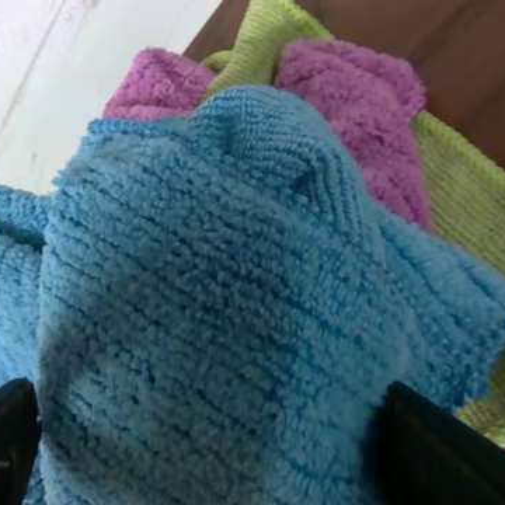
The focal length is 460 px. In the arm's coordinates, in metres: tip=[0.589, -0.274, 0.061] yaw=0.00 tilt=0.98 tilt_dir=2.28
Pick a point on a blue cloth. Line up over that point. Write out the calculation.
Blue cloth: at (211, 296)
Going straight down, the gripper lands at: (201, 417)
Gap right in the picture ≈ 0.011 m
Gap up in the picture ≈ 0.023 m
Picture right, in the arm's axes = (cos(yaw), sin(yaw)) = (cos(0.00), sin(0.00)) = (1.000, 0.000)
Picture up, in the arm's axes = (-sin(yaw), cos(yaw)) = (0.000, 1.000)
Move = gap right × picture right + gap up × picture up = 0.011 × (1.000, 0.000) + 0.023 × (0.000, 1.000) = (0.011, 0.023) m
Goal = tip + move = (0.589, -0.274) + (0.011, 0.023) = (0.600, -0.251) m
Distance to move = √(0.011² + 0.023²) = 0.025 m
Lined up already (within 0.02 m)? 0.025 ≥ 0.02, so no
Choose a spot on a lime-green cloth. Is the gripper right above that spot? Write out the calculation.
Lime-green cloth: at (494, 218)
Going straight down, the gripper lands at: (201, 417)
Gap right in the picture ≈ 0.045 m
Gap up in the picture ≈ 0.050 m
Picture right, in the arm's axes = (cos(yaw), sin(yaw)) = (cos(0.00), sin(0.00)) = (1.000, 0.000)
Picture up, in the arm's axes = (-sin(yaw), cos(yaw)) = (0.000, 1.000)
Move = gap right × picture right + gap up × picture up = 0.045 × (1.000, 0.000) + 0.050 × (0.000, 1.000) = (0.045, 0.050) m
Goal = tip + move = (0.589, -0.274) + (0.045, 0.050) = (0.634, -0.224) m
Distance to move = √(0.045² + 0.050²) = 0.067 m
Lined up (within 0.02 m)? 0.067 ≥ 0.02, so no
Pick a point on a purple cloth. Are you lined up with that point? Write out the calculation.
Purple cloth: at (357, 83)
Going straight down, the gripper lands at: (201, 417)
Gap right in the picture ≈ 0.020 m
Gap up in the picture ≈ 0.093 m
Picture right, in the arm's axes = (cos(yaw), sin(yaw)) = (cos(0.00), sin(0.00)) = (1.000, 0.000)
Picture up, in the arm's axes = (-sin(yaw), cos(yaw)) = (0.000, 1.000)
Move = gap right × picture right + gap up × picture up = 0.020 × (1.000, 0.000) + 0.093 × (0.000, 1.000) = (0.020, 0.093) m
Goal = tip + move = (0.589, -0.274) + (0.020, 0.093) = (0.609, -0.181) m
Distance to move = √(0.020² + 0.093²) = 0.095 m
Lined up (within 0.02 m)? 0.095 ≥ 0.02, so no
